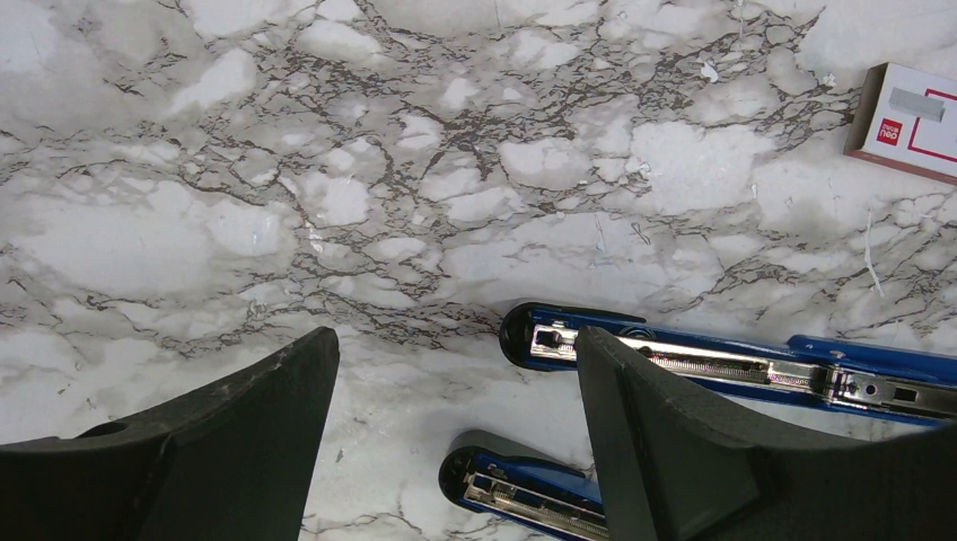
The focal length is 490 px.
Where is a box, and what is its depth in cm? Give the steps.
Position in the image: (902, 138)
Edges: (899, 169), (926, 73)
Size in the image = √((926 - 899)² + (169 - 73)²) = 100 px
True size ≈ 4.1 cm
Depth = focal length · true size / size in the image = 490 · 4.1 / 100 = 20.1 cm
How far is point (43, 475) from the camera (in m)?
0.047
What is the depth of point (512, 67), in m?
0.212
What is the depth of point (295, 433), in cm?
11.1
